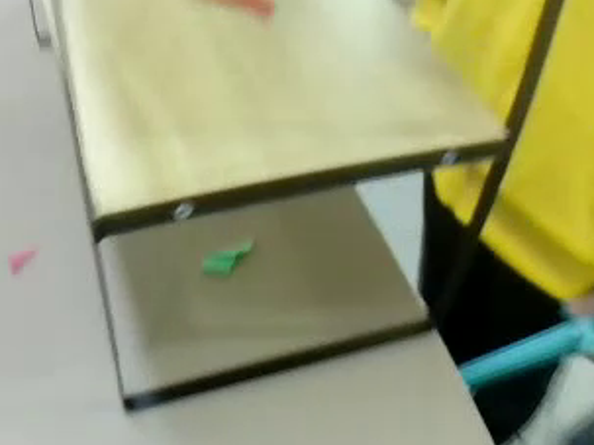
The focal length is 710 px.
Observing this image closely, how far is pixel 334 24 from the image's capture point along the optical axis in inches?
13.91

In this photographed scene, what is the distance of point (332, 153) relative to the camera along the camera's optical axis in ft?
0.948

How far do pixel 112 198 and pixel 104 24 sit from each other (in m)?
0.138

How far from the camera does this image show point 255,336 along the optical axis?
0.422 m

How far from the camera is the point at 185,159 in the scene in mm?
292

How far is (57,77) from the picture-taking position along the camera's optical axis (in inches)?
24.28

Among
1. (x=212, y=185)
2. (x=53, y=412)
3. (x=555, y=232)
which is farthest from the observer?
(x=555, y=232)

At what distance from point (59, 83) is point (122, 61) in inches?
11.71

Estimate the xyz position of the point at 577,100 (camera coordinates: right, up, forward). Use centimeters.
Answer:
(19.6, 8.8, 47.3)

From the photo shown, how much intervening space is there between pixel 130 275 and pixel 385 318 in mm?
166

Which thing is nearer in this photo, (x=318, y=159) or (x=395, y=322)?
(x=318, y=159)

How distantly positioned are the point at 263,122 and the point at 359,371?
169 millimetres

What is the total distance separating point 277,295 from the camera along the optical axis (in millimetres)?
443

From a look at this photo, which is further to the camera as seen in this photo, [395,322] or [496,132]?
[395,322]

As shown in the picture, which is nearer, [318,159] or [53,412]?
[318,159]

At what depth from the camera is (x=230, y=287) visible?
17.63 inches

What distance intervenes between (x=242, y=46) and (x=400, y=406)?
0.209 m

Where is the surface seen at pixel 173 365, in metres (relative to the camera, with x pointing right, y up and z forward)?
(-0.072, -0.083, 0.410)

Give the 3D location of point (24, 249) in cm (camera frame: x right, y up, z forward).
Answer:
(-19.1, -1.6, 48.0)

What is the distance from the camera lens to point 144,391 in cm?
39.9

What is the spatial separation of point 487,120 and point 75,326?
27.9 centimetres

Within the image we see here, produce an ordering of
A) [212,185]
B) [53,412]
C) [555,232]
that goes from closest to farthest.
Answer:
[212,185] < [53,412] < [555,232]

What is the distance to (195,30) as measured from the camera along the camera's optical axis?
357 mm
